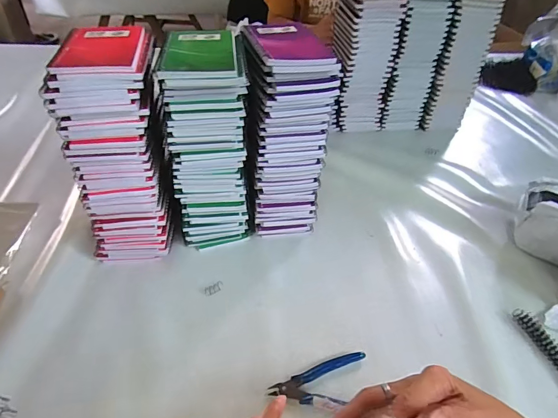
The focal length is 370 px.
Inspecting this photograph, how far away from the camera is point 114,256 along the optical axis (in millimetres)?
538

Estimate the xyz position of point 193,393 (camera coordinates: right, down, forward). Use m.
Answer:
(-0.095, 0.203, 0.410)

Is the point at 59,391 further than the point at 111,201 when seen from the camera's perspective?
No

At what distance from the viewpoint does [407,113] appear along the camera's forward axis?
843 mm

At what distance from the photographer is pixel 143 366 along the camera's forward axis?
0.43 metres

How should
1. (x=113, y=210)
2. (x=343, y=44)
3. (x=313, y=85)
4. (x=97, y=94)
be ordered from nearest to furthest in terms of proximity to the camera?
(x=97, y=94)
(x=313, y=85)
(x=113, y=210)
(x=343, y=44)

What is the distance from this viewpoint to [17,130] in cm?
83.7

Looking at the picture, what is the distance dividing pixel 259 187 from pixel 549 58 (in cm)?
100.6

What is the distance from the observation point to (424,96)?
2.674ft

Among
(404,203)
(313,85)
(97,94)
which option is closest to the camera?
(97,94)

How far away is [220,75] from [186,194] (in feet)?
0.58

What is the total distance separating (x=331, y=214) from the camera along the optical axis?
2.046 ft

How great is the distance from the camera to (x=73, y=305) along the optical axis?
1.574ft

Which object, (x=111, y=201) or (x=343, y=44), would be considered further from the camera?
(x=343, y=44)

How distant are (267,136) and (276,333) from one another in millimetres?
246

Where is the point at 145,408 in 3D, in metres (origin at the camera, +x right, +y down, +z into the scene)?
(-0.144, 0.214, 0.399)

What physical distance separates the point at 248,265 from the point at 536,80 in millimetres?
1030

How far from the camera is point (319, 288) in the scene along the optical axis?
516mm

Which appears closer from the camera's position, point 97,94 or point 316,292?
point 97,94

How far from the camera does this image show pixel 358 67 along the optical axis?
748 millimetres

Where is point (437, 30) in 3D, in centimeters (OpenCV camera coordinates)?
(31.1, -35.0, 73.0)

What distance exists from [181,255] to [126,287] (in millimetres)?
87

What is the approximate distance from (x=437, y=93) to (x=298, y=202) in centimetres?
46.9
